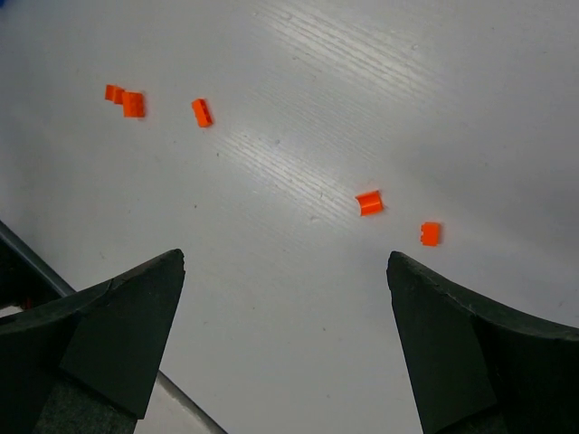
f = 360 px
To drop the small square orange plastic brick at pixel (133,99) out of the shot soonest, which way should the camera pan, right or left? Right
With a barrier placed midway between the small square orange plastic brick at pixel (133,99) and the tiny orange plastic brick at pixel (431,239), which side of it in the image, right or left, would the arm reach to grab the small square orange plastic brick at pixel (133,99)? Left
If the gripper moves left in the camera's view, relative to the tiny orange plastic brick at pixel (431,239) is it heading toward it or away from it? Away from it
